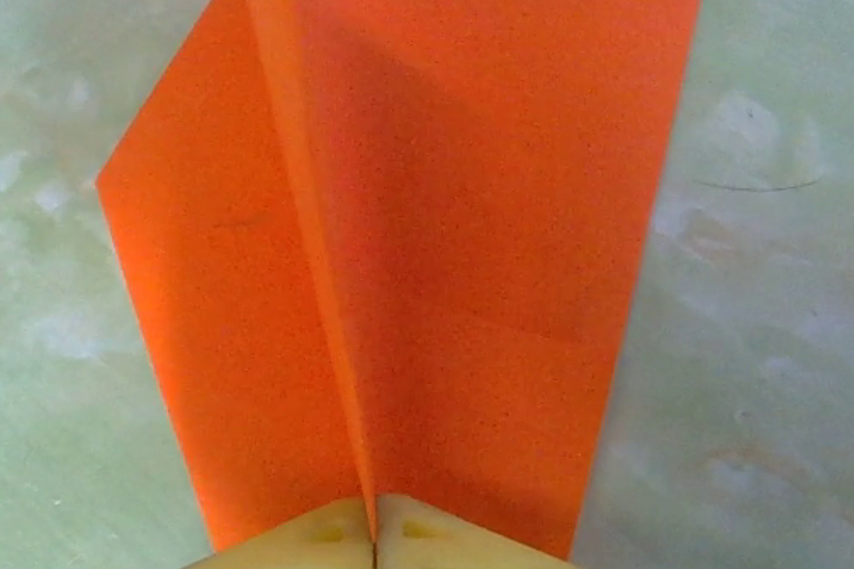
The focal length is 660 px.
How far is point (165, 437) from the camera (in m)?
0.107
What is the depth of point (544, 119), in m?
0.124
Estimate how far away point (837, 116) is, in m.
0.126
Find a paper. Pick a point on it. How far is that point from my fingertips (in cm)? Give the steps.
Where the fingertips would meet: at (373, 530), depth ≈ 9.3 cm
Paper: at (377, 192), depth ≈ 12.0 cm
Ahead = object depth - fingertip depth = 12.0 - 9.3 = 2.7 cm
Right of the fingertips ≈ 0.1 cm
Down from the fingertips ≈ -5.1 cm
Distance = sqrt(ahead^2 + right^2 + down^2) = sqrt(2.7^2 + 0.1^2 + (-5.1)^2) = 5.8 cm
